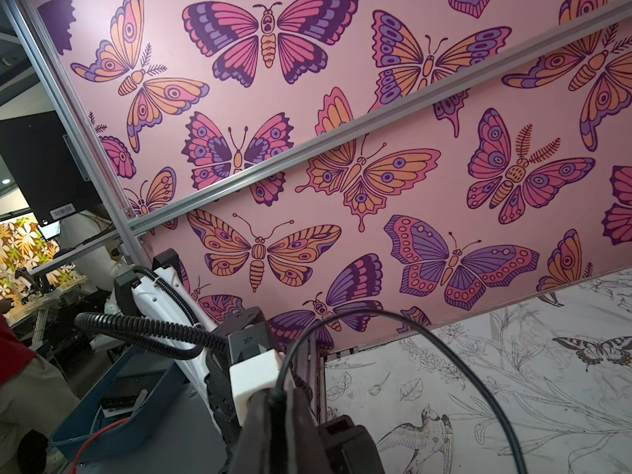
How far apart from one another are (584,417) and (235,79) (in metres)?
0.690

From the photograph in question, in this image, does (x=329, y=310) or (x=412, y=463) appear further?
(x=329, y=310)

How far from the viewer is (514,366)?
0.510 metres

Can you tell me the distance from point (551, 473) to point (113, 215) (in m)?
0.785

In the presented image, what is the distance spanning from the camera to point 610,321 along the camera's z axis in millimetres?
525

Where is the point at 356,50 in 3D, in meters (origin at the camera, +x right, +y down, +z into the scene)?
(0.069, -0.315, 0.575)

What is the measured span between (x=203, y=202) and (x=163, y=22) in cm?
32.6

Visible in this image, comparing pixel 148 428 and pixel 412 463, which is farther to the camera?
pixel 148 428

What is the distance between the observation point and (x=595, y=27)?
0.548 meters

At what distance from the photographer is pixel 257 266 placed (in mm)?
688

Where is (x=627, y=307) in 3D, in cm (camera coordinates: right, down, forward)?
(45.6, 9.7, 53.7)

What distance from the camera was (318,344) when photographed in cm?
74.7

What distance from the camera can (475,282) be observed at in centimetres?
69.6

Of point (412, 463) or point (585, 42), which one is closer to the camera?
point (412, 463)

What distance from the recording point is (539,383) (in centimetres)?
47.3

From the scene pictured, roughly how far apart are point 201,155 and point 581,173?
0.713 meters

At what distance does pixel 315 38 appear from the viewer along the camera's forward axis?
569 mm

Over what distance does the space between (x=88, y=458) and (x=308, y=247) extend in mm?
591

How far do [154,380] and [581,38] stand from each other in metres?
1.029

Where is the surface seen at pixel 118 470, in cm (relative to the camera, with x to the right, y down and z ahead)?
(-37.4, 41.3, 56.4)

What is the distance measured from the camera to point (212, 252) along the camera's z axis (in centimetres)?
68.1
